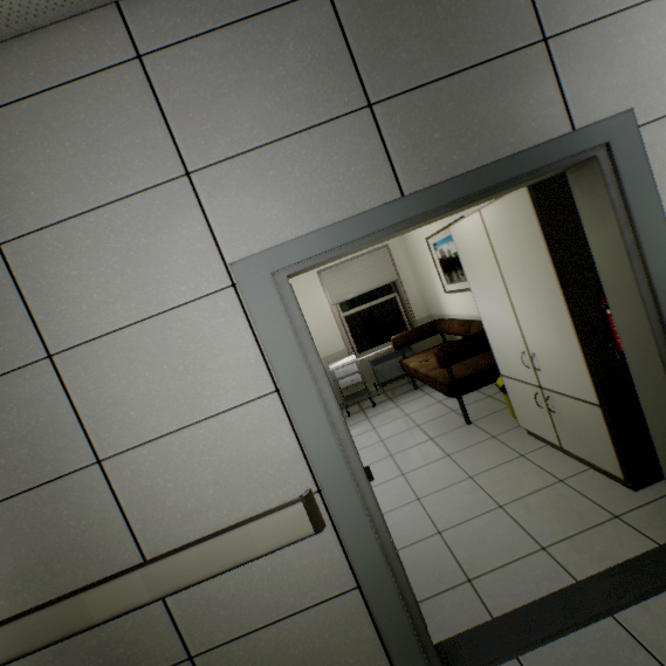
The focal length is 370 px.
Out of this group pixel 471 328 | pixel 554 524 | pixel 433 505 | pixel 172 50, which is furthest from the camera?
pixel 471 328

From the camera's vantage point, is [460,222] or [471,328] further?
[471,328]

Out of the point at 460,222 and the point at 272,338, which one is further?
the point at 460,222

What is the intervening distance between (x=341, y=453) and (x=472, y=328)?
372 cm

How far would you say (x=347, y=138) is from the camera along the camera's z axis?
1.59 m

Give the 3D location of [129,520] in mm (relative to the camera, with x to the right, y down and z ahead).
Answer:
(-884, 813, 1600)

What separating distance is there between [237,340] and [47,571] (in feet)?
4.24

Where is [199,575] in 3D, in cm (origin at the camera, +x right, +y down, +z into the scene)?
(-58, 104, 159)

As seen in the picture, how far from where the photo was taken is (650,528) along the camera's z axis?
2.19m

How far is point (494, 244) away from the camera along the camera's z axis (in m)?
2.86

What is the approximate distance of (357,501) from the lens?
65.1 inches

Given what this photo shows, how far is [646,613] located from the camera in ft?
5.79

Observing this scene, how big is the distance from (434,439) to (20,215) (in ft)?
13.3

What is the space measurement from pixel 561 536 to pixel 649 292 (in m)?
1.59

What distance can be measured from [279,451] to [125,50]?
176cm

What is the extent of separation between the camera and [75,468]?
157 cm

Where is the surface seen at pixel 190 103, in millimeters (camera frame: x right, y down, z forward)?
(-585, -936, 1528)

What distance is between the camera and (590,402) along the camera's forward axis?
2486 millimetres

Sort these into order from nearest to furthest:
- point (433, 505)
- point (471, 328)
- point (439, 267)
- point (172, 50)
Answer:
1. point (172, 50)
2. point (433, 505)
3. point (471, 328)
4. point (439, 267)

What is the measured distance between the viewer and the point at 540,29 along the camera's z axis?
1.63 metres

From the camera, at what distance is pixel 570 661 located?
1.69m

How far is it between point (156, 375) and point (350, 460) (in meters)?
0.92

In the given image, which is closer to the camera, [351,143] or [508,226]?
[351,143]
